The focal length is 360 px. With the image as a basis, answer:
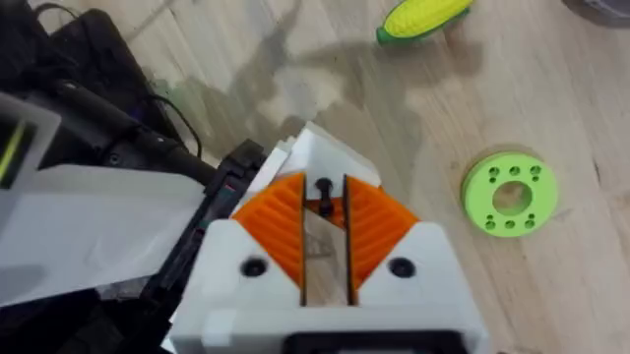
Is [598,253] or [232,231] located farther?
[598,253]

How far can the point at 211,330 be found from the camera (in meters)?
0.10

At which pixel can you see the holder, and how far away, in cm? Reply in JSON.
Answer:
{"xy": [476, 201], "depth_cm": 36.3}

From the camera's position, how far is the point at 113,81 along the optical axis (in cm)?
36.5

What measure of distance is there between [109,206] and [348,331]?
116 mm

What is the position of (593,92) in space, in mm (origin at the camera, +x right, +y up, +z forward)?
(260, 75, 341)

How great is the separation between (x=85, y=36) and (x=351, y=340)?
0.39 meters

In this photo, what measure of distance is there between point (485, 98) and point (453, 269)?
282 millimetres

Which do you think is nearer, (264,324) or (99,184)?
(264,324)

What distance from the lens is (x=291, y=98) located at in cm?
36.7

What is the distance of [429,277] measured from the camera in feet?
0.37

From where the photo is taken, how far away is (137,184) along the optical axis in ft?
0.55

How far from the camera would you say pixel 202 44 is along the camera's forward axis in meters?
0.36

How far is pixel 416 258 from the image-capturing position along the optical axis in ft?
0.40

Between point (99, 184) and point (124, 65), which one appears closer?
point (99, 184)

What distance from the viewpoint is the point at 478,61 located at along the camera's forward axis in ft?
1.12

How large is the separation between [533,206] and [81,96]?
0.39 meters

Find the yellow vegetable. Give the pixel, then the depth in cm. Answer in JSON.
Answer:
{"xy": [423, 19], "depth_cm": 30.7}

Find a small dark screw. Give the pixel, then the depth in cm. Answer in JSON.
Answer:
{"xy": [324, 190], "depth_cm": 20.2}

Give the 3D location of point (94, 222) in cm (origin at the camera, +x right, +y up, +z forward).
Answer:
(-9.5, -2.1, 15.1)
